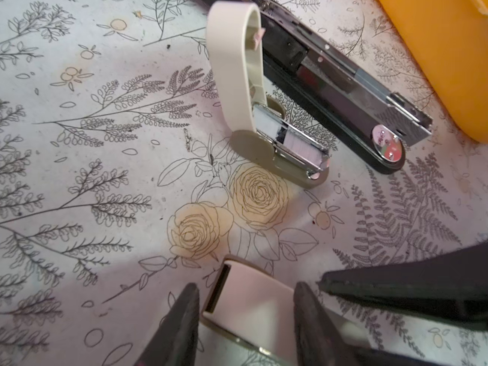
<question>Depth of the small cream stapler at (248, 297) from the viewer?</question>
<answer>96 millimeters</answer>
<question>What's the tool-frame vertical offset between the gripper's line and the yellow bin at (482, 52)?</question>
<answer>up by 63 millimeters</answer>
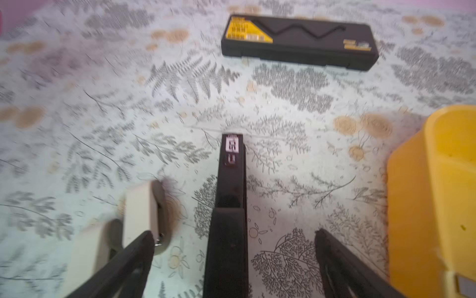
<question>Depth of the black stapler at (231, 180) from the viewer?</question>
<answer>166 millimeters</answer>
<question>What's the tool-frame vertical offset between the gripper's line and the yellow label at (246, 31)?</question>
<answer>up by 122 millimeters</answer>
